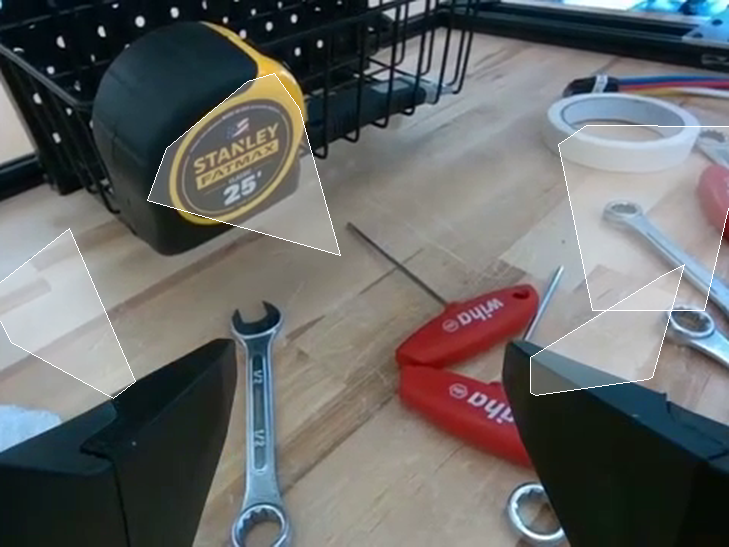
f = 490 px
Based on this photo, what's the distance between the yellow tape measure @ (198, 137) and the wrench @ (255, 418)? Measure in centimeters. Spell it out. twelve centimetres
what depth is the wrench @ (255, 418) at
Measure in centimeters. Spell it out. twenty-one centimetres
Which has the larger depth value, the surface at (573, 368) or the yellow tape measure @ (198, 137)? the yellow tape measure @ (198, 137)
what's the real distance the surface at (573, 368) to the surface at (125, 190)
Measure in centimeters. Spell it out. eighteen centimetres
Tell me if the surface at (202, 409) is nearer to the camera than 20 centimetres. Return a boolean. true
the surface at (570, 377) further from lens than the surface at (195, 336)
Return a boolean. false
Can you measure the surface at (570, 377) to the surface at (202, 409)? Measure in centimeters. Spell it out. six centimetres
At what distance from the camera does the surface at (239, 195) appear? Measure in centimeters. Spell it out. twenty-one centimetres
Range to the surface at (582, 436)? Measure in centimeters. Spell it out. eight centimetres
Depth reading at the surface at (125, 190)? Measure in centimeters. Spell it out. nineteen centimetres
